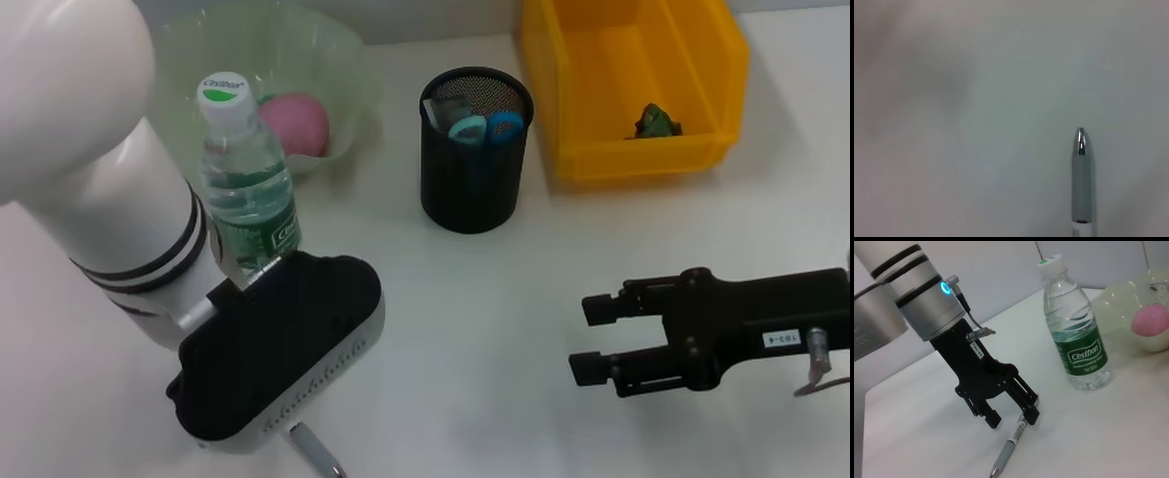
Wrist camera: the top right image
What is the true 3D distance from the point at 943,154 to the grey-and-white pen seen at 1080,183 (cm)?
9.2cm.
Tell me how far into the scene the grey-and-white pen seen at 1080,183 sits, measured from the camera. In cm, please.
19.5cm.
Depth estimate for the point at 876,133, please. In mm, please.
222mm.
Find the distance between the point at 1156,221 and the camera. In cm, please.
19.5cm.
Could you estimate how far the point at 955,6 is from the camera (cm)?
21.4cm.
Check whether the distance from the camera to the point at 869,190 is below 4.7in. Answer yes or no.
No.
